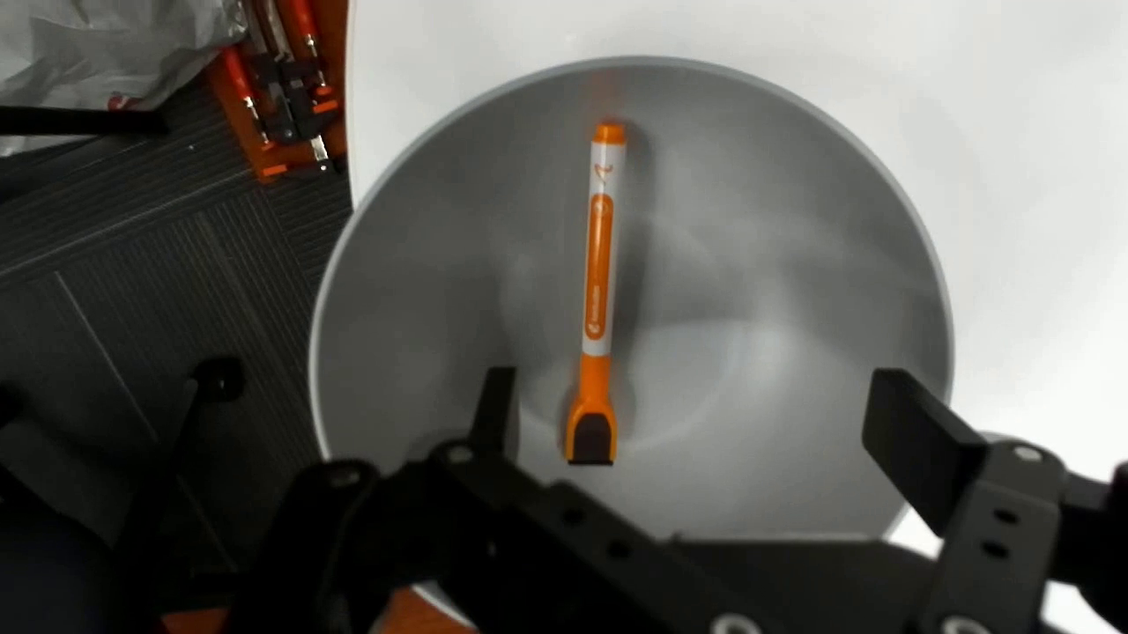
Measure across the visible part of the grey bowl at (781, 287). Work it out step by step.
Actual size ≈ 16.2 cm
Opposite edges: (351, 222), (952, 363)
Size in pixels = √((952 − 351)² + (363 − 222)²) = 617 px
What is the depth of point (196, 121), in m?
0.907
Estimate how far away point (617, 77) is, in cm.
15.3
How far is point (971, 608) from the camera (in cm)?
7.2
